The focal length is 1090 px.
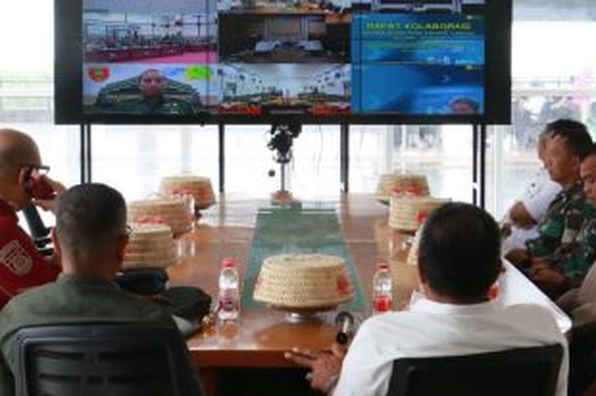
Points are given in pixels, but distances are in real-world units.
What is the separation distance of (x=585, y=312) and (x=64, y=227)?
1.90m

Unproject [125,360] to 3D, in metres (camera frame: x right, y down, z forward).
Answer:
(-0.36, 0.34, 2.29)

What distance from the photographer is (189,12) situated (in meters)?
7.10

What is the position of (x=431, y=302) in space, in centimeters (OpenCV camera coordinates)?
(29, 22, 233)

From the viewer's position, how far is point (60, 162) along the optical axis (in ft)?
31.7

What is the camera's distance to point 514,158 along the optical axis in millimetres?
9607

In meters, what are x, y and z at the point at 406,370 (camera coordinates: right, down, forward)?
(0.22, 0.34, 2.18)

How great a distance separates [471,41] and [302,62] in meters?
1.14

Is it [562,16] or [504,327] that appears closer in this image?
[504,327]

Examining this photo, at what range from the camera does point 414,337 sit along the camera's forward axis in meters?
2.28

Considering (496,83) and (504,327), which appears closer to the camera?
(504,327)

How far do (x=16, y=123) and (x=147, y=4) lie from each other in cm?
294

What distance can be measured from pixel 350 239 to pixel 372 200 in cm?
134

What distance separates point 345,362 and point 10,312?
0.76 m

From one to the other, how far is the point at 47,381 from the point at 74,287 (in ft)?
0.77

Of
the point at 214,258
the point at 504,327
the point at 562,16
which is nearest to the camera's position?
the point at 504,327

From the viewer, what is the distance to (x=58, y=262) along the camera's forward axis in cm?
377

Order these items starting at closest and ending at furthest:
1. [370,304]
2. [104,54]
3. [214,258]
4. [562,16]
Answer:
[370,304] < [214,258] < [104,54] < [562,16]

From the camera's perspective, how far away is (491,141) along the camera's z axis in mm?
9526

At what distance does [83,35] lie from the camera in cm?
709

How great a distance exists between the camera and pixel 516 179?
9.72 m

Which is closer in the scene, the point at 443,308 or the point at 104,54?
the point at 443,308

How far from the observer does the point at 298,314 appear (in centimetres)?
304
